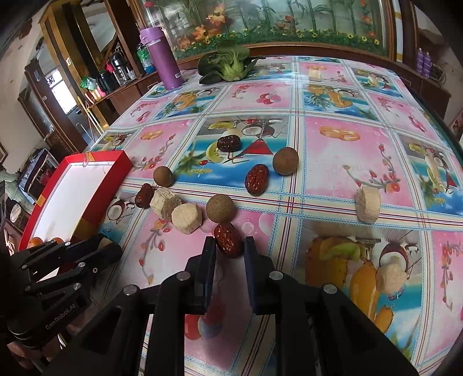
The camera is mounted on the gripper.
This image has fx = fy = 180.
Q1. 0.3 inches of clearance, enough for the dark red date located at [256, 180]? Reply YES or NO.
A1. NO

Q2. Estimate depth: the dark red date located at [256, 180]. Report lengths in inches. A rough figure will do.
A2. approx. 6 inches

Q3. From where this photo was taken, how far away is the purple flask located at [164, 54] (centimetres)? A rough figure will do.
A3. approx. 36 centimetres

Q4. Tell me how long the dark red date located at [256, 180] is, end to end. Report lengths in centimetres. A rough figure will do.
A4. approx. 3 centimetres

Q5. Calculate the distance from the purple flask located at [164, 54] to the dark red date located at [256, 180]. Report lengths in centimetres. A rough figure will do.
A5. approx. 49 centimetres

